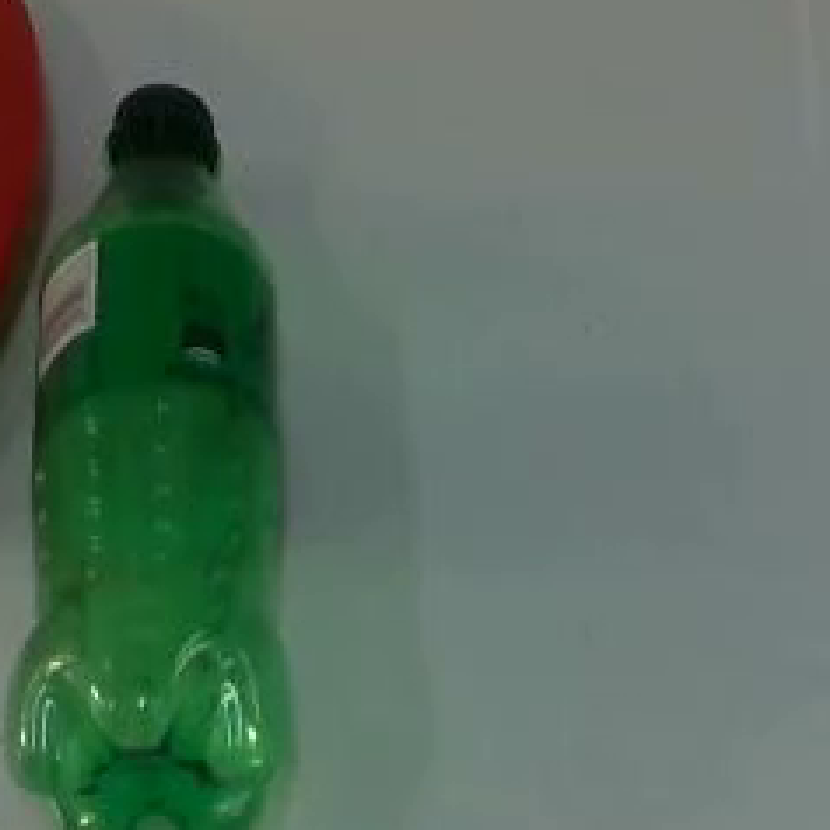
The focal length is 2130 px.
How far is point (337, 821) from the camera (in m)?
0.48
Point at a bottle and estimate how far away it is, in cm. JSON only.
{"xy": [148, 684], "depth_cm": 45.0}
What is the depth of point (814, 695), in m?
0.50
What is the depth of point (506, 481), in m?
0.55
